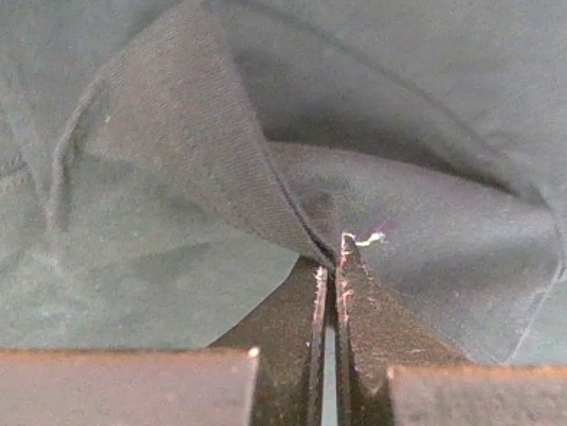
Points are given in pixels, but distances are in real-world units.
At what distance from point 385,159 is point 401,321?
0.110 metres

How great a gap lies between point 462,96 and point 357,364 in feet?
0.517

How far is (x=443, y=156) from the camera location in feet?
0.702

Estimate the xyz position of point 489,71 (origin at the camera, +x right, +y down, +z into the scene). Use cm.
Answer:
(7.8, -5.3, 20.2)

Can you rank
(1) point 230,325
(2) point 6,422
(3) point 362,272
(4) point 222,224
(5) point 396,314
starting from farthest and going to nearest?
(1) point 230,325 > (4) point 222,224 > (3) point 362,272 > (5) point 396,314 > (2) point 6,422

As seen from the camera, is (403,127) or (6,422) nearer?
(6,422)

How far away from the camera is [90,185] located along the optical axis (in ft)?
0.606

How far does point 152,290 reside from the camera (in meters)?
0.214

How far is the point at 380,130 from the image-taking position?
7.98 inches

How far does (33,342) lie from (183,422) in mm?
201

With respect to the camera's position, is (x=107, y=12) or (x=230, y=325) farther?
(x=230, y=325)

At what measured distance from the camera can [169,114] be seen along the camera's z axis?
16.4 cm

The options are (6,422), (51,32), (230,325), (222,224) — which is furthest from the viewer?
(230,325)

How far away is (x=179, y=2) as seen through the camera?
0.560ft

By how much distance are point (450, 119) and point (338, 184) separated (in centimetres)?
5.8

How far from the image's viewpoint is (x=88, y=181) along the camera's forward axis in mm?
184

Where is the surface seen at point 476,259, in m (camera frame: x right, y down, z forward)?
(0.076, 0.018, 0.217)

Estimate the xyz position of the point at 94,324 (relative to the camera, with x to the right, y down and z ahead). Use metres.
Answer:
(-0.068, 0.040, 0.215)

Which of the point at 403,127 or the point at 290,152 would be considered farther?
the point at 403,127

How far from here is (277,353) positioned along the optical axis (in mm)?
78

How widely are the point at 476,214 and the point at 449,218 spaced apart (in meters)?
0.013

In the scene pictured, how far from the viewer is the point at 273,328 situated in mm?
88

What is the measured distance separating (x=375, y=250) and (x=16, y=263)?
4.78 inches
